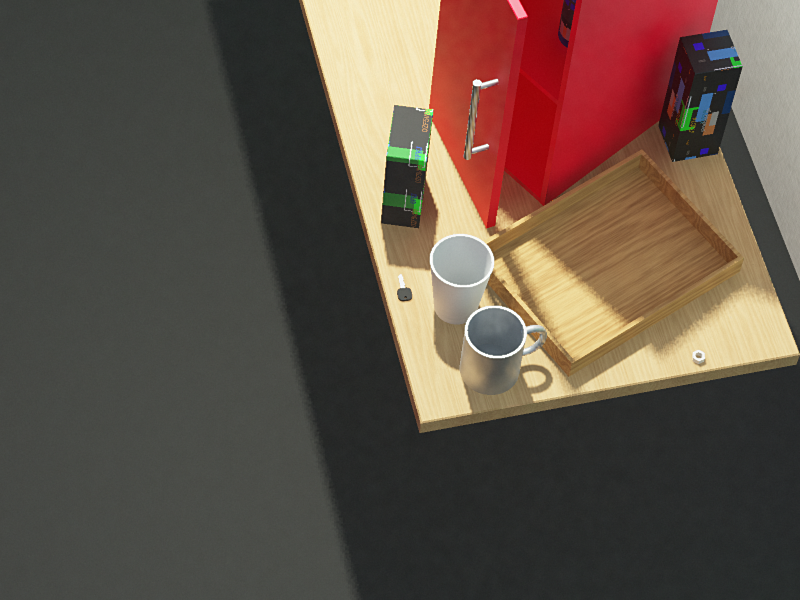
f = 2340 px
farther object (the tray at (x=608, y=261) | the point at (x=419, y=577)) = the point at (x=419, y=577)
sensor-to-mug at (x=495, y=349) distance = 10.6 ft
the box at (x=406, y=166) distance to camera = 10.6 ft
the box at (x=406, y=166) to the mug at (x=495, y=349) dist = 0.9 ft
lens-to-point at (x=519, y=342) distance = 10.5 ft
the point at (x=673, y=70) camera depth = 11.0 ft
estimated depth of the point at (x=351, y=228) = 13.9 ft
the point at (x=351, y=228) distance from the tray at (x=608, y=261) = 3.2 ft
